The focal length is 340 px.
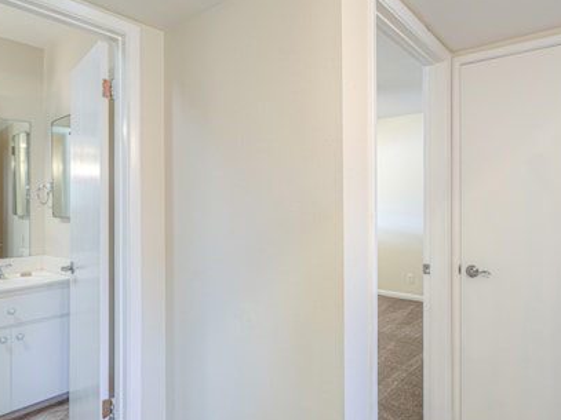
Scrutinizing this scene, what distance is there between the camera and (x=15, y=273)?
108 inches

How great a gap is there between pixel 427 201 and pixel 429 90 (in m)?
0.65

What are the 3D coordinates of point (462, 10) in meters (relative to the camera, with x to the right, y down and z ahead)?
(0.82, -0.90, 1.40)

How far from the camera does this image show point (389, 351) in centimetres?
299

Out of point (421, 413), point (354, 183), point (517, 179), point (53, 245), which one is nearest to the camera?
point (354, 183)

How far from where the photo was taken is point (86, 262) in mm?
2002

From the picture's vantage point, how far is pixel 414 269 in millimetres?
4447

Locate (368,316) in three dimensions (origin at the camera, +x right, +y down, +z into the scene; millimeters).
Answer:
(334, 388, 1240)

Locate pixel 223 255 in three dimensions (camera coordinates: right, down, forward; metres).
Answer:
(-0.23, 0.19, 1.55)

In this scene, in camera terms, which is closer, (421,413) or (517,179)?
(517,179)

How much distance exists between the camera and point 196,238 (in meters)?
1.69

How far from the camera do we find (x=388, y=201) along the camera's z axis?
186 inches

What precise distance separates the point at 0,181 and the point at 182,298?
1893mm

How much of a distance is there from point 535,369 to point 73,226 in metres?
2.63

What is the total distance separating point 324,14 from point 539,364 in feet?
6.30

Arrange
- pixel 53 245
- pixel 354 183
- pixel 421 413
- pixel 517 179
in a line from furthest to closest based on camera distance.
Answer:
pixel 53 245 > pixel 421 413 > pixel 517 179 > pixel 354 183

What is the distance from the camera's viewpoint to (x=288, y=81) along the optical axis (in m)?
1.26

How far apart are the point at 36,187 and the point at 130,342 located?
67.4 inches

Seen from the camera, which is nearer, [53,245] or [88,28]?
[88,28]

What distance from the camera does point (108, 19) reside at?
5.50 ft

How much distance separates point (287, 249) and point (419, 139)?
375cm

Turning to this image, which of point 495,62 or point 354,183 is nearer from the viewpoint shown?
point 354,183

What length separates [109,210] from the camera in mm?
1858
